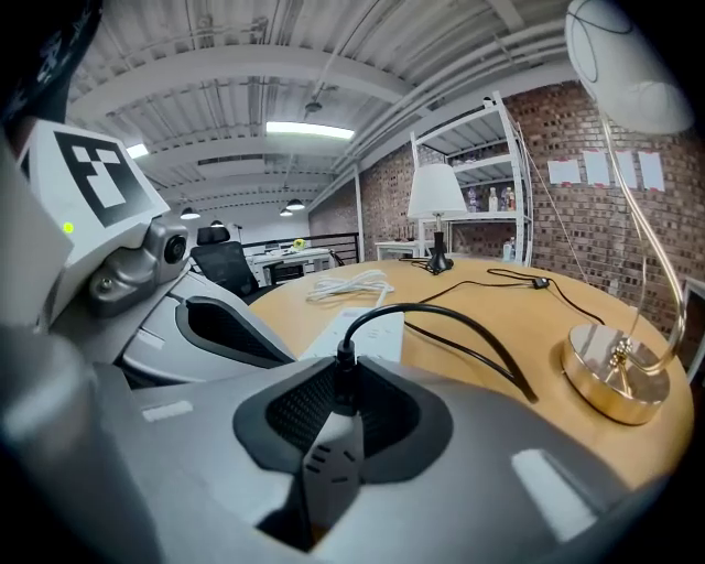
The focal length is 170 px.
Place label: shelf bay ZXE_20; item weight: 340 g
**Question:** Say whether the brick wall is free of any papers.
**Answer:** No, several white sheets of paper are stuck to the brick wall.

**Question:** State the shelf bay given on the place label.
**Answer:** The shelf bay on the place label is ZXE_20.

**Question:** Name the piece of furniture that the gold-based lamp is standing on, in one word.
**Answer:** table

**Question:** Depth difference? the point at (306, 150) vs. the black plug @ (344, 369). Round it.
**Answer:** 2.2 m.

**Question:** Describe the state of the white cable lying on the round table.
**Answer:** coiled in a loose bundle

